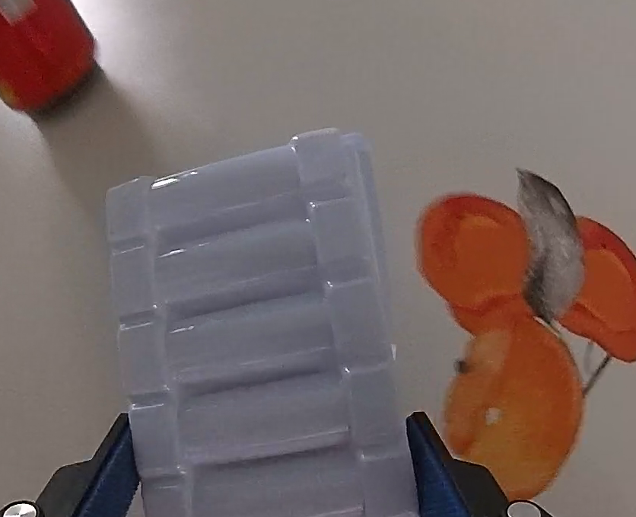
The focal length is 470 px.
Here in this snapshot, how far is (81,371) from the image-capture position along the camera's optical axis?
6.67 inches

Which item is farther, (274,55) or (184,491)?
(274,55)

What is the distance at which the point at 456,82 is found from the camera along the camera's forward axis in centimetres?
21.1

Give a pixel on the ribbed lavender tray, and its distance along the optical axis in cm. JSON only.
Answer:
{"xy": [273, 418], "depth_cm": 10.0}

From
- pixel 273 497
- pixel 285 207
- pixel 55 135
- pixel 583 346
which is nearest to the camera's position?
pixel 273 497

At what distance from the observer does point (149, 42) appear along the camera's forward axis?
0.837 ft

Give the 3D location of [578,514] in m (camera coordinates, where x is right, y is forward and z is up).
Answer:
(0.095, 0.128, -0.086)

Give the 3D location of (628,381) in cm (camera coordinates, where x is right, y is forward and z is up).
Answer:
(12.0, 14.5, -4.2)

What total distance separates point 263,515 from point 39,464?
0.121 m

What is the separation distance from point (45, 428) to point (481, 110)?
23.9 centimetres

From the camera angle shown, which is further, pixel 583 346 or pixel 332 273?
pixel 583 346

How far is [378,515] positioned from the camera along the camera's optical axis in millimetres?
93

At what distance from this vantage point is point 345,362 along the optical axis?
0.103 metres

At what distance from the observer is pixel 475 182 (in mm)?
186

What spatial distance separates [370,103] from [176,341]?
150 mm

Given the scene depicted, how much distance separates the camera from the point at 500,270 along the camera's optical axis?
16.9 cm

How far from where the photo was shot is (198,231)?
0.116 meters

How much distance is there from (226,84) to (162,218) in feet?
0.439

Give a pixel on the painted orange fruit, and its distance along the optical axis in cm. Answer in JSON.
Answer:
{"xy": [532, 327], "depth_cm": 15.9}
